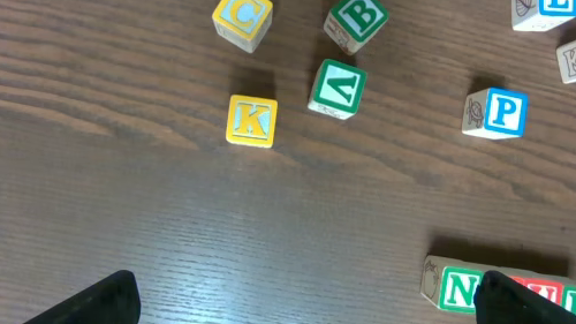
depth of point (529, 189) 28.4 cm
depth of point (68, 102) 26.3 cm
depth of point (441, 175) 28.0 cm
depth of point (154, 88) 26.7 cm
